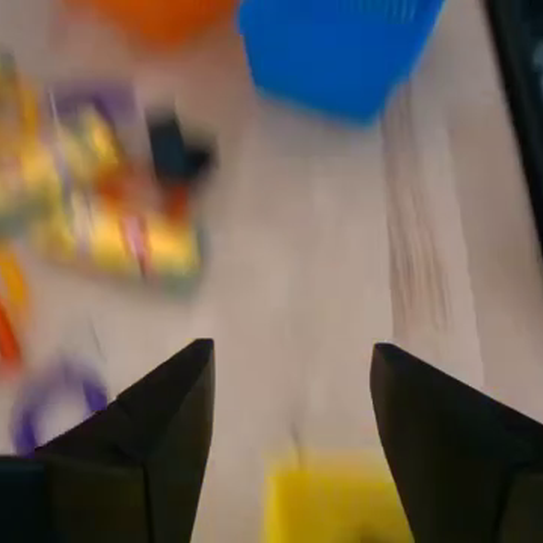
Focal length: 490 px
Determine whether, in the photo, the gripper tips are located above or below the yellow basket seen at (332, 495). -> In the photo, the gripper tips are above the yellow basket seen at (332, 495).
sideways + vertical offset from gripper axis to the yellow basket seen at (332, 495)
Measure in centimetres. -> In the gripper's own frame, pointing the fingers straight at the yellow basket seen at (332, 495) calls for a shift of 3.0 centimetres to the right and 11.4 centimetres down.
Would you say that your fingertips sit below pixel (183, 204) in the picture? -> Yes.
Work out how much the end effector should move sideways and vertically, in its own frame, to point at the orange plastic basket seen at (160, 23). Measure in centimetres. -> To line the gripper up with the orange plastic basket seen at (160, 23) in its own frame, it should move 7.2 centimetres to the left and 10.7 centimetres up.
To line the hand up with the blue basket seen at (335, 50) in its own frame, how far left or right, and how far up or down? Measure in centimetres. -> The in-plane displacement from the gripper axis to the blue basket seen at (335, 50) amounts to 4.3 centimetres to the right and 8.3 centimetres up.
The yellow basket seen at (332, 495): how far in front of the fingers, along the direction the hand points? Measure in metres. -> Something like 0.078 metres.
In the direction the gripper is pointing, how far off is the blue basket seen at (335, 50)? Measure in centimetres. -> About 22.0 centimetres.
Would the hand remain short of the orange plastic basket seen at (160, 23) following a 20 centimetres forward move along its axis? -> yes
